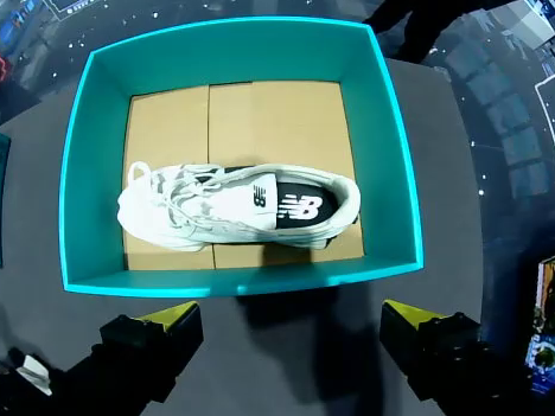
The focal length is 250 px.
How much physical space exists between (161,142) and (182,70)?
0.370 ft

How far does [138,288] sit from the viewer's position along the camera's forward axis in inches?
7.62

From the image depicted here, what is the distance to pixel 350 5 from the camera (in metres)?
1.255

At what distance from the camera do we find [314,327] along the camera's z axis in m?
0.332

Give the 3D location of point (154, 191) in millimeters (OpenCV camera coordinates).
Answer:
(-138, -19, 258)

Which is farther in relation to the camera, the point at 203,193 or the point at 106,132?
the point at 106,132

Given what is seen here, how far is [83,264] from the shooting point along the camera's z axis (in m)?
0.220

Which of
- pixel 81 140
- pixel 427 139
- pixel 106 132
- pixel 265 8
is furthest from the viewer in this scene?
pixel 265 8

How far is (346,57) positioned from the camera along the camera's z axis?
1.004ft

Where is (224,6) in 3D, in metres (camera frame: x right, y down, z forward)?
(-0.358, -1.294, 1.205)

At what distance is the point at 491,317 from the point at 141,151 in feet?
6.369

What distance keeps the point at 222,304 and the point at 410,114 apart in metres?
0.447

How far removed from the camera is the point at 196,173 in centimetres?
26.9

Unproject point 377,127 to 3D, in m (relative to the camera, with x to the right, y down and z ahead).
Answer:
(0.118, -0.098, 0.273)

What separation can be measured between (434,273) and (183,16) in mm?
1796

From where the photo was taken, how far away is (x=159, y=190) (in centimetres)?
26.3

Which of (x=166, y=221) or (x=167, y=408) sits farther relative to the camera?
(x=167, y=408)

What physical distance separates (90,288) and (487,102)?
221.4cm

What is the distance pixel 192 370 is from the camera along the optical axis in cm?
31.1

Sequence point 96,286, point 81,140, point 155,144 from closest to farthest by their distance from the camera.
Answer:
point 96,286, point 81,140, point 155,144

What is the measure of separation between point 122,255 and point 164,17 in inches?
64.61

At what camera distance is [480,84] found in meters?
1.266

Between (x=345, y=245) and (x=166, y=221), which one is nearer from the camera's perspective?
(x=166, y=221)
